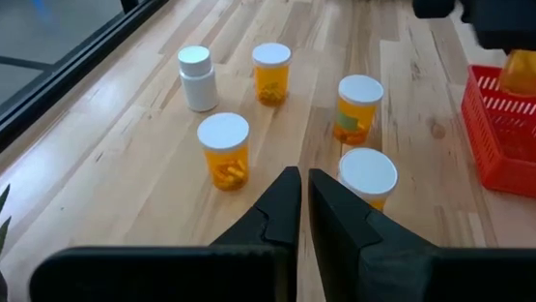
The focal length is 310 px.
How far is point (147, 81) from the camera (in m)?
0.430
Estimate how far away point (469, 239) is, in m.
0.273
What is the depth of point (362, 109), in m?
0.310
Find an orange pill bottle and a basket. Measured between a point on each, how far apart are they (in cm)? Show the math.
Orange pill bottle: at (223, 129), depth ~ 27.3 cm
Basket: at (525, 131), depth ~ 36.8 cm
Offset across the image ~ 34.3 cm
Depth offset = 36.8 - 27.3 = 9.5 cm
Total distance = sqrt(offset across the image**2 + depth offset**2) = sqrt(34.3**2 + 9.5**2) = 35.6 cm
